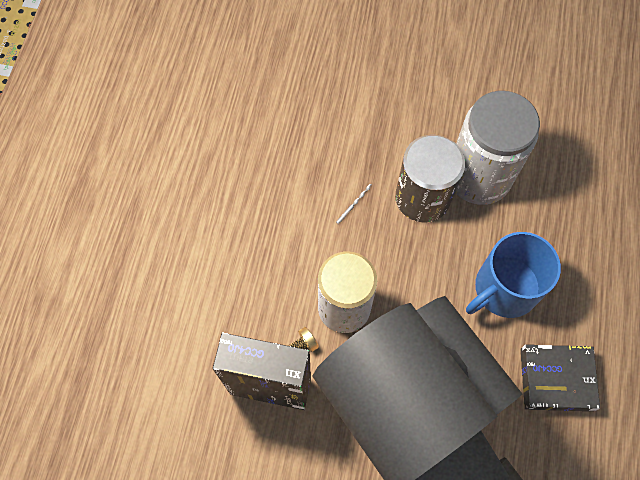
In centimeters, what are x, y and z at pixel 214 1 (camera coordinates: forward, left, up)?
(109.7, 15.7, 35.5)

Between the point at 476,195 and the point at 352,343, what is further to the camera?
the point at 476,195

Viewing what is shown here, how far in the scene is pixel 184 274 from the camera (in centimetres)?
94.3

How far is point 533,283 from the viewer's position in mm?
935

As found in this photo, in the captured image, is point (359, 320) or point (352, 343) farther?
point (359, 320)

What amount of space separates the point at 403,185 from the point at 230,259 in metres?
0.241

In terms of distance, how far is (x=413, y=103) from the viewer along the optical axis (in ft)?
3.393

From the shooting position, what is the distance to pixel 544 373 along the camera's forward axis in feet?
2.861

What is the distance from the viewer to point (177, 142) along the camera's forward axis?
3.319 feet

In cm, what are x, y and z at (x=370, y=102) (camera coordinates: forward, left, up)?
(103.5, -7.1, 19.3)

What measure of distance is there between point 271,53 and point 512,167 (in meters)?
0.398

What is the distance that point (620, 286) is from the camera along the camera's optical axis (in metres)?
0.938

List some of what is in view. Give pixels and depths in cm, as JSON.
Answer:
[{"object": "box", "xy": [559, 378], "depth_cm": 87.0}, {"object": "mug", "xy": [518, 273], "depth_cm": 94.0}]

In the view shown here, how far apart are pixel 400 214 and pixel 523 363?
0.802ft

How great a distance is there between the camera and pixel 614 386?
0.893m

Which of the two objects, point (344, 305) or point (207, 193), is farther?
point (207, 193)

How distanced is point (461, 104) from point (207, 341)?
478 mm

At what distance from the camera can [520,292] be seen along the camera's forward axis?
931 millimetres
